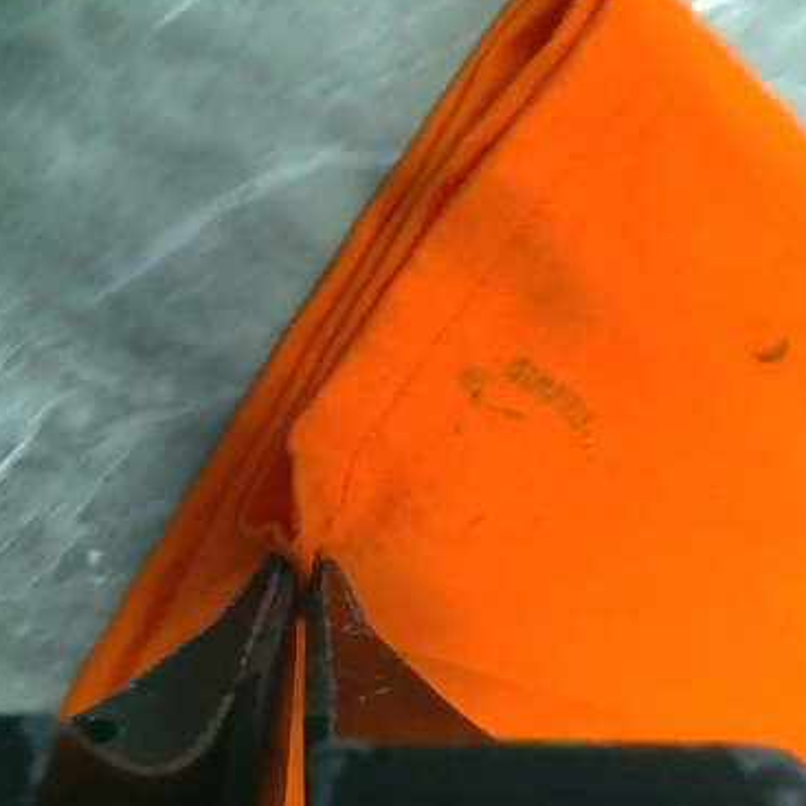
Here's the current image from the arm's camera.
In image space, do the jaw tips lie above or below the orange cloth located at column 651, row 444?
Below.
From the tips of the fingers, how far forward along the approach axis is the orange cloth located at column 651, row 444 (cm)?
About 3.5 cm.
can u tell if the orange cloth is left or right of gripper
Right.
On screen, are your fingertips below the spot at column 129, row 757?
No.
